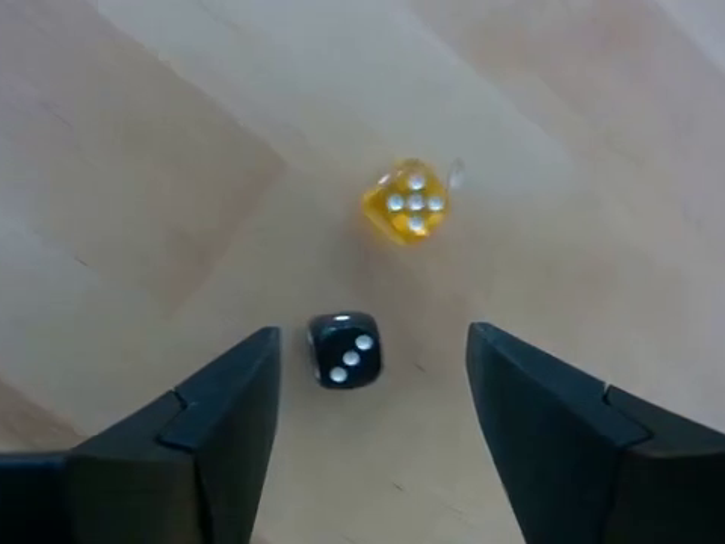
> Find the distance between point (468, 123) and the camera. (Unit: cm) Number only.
11.6
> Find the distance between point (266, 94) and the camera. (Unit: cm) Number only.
10.5
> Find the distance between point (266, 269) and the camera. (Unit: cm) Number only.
10.9
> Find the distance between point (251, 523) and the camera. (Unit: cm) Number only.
8.5
